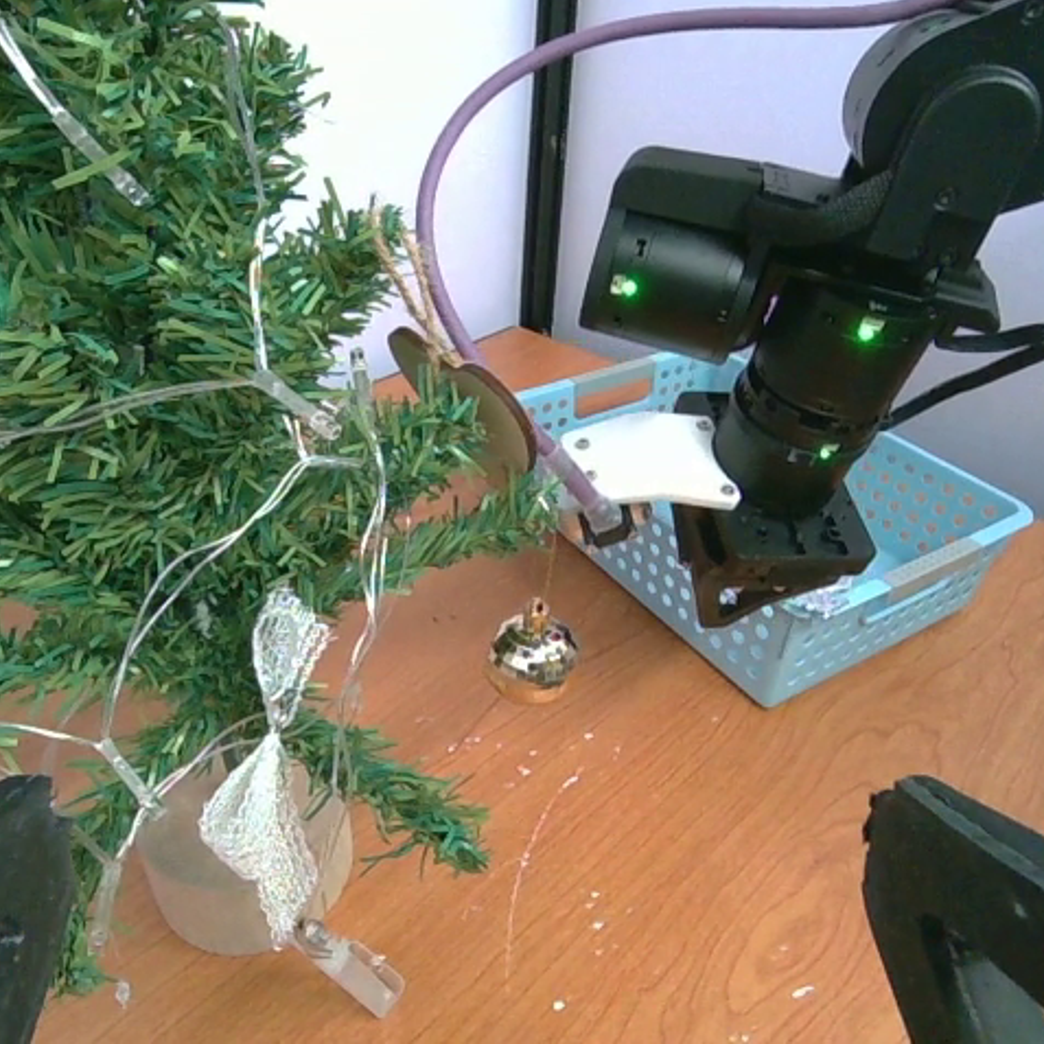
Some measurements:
Could you tell me the width of the glittery script ornament at (x=535, y=655)? In centimetres, please.
3.7
Report the point-to-point distance between the glittery script ornament at (x=535, y=655) and the basket at (x=937, y=524). In centimetres, please.
38.3
Checking: how far is the basket from my camera right now? In centimetres, please.
57.6
